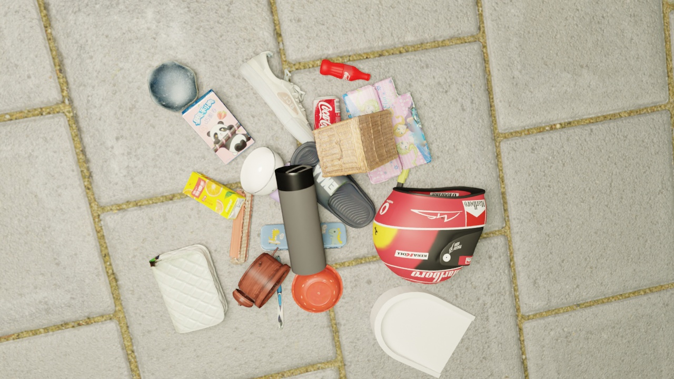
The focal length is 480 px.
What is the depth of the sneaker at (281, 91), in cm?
110.6
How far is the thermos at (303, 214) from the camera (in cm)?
108.2
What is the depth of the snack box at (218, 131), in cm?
109.6
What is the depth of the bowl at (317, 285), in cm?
119.5
